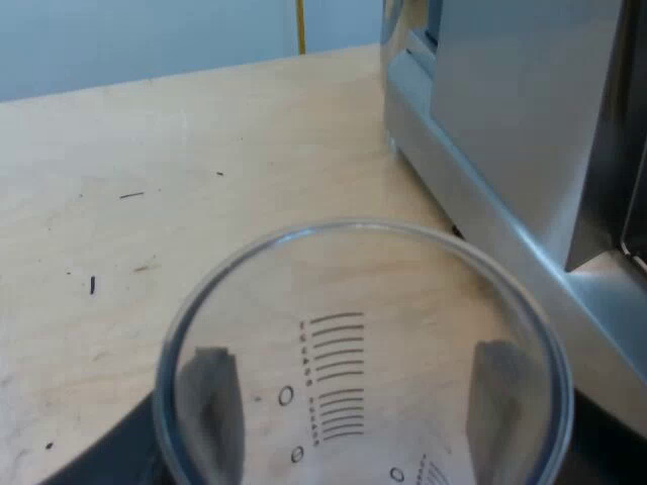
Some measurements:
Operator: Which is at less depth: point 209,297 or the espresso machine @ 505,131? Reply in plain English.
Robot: Point 209,297.
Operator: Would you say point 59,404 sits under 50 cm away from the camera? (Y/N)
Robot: Y
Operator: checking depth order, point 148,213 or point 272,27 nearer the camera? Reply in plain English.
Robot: Should be point 148,213.
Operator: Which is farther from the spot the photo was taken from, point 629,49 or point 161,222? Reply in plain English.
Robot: Point 161,222, by depth.
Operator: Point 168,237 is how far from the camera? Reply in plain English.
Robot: 30.8 cm, roughly.
